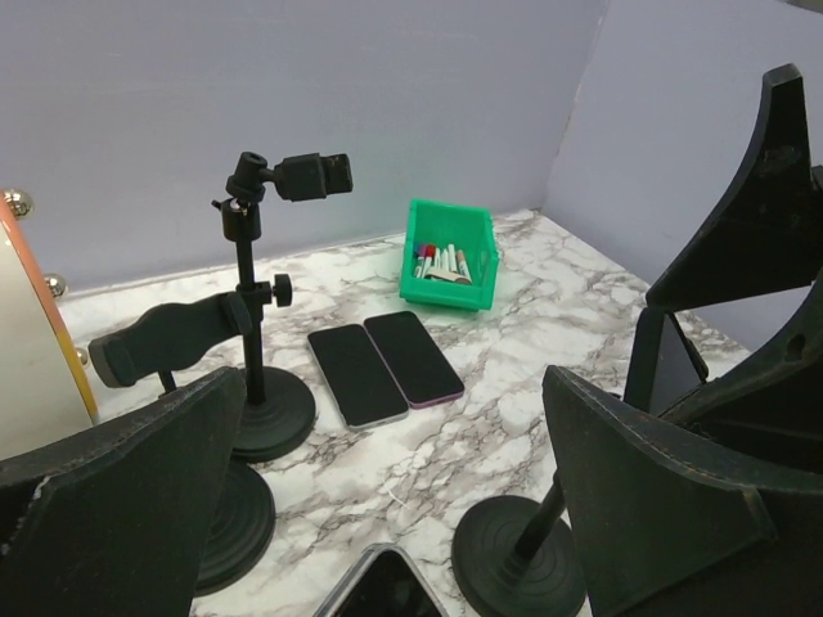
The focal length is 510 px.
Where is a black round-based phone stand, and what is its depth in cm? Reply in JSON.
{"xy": [241, 532], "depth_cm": 38.3}
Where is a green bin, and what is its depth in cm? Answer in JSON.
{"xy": [441, 225], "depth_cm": 76.7}
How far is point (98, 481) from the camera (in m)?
0.08
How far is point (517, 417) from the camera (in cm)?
54.4
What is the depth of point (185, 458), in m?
0.11
